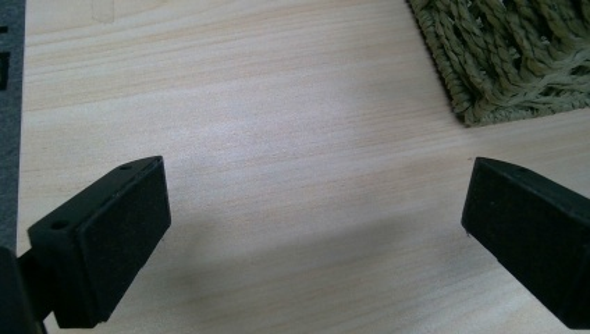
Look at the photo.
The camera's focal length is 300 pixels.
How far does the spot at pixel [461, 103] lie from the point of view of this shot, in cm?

The spot at pixel [461, 103] sits about 12.5 centimeters away.

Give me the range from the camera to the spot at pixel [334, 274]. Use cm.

10.8 centimeters or so.

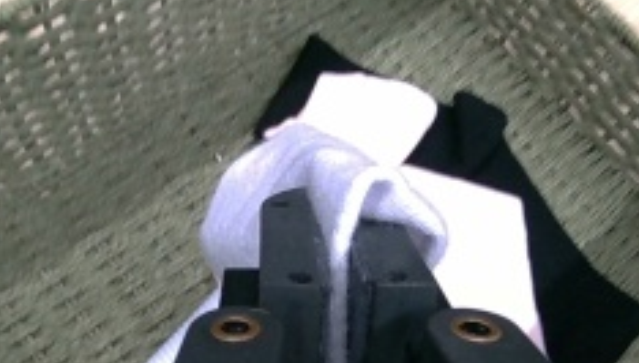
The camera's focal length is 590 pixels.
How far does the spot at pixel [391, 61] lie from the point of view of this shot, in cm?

The spot at pixel [391, 61] sits about 36.8 centimeters away.

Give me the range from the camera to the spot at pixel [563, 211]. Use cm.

34.5 centimeters or so.

